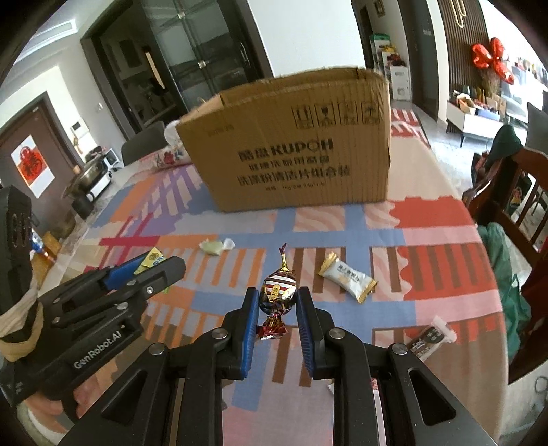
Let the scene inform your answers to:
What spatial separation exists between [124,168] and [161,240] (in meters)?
0.904

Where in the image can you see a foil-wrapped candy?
[277, 291]

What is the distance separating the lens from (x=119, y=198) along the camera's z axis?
55.8 cm

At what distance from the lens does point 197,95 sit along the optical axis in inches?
52.29

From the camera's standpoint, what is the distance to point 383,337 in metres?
0.147

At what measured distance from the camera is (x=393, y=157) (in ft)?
0.975

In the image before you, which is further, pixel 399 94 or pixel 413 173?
pixel 399 94

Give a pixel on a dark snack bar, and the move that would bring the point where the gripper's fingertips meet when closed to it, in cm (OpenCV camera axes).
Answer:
(432, 337), offset (12.0, 4.2, -1.2)

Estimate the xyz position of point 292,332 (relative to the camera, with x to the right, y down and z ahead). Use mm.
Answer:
(13, 85, 174)

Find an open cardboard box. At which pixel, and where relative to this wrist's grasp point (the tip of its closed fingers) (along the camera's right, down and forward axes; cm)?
(290, 151), offset (1.3, -12.5, 7.9)

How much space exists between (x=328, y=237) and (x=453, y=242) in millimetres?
151

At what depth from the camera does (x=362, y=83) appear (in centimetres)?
13.6

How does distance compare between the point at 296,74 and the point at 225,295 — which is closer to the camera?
the point at 225,295

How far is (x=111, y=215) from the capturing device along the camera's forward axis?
19.17 inches

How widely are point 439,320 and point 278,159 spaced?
226mm

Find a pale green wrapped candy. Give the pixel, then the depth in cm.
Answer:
(215,246), 25.9 cm

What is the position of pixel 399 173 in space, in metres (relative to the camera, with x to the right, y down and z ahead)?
(0.182, -0.093, 0.268)

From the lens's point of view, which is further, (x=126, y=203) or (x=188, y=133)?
(x=126, y=203)

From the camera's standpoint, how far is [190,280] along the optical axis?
0.245m

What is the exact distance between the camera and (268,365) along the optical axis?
0.523 ft

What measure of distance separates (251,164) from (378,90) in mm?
157
